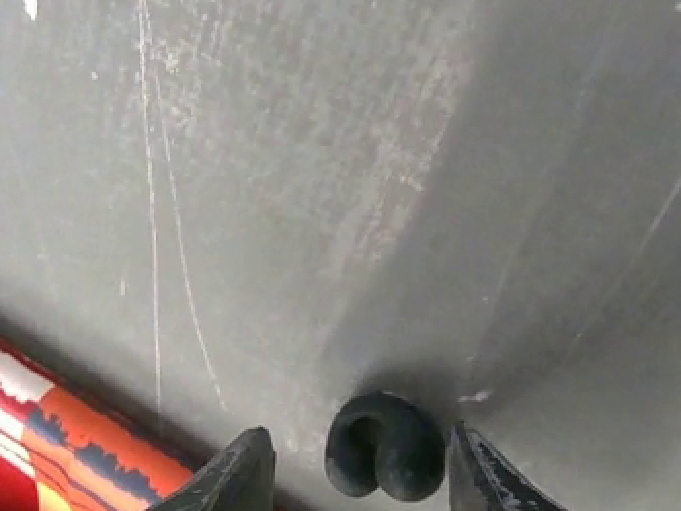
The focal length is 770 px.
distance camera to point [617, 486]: 0.144 meters
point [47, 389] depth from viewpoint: 0.182 meters
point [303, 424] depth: 0.169 meters
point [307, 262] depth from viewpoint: 0.151 meters
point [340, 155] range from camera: 0.140 meters
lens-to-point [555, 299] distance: 0.134 meters
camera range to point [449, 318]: 0.144 meters
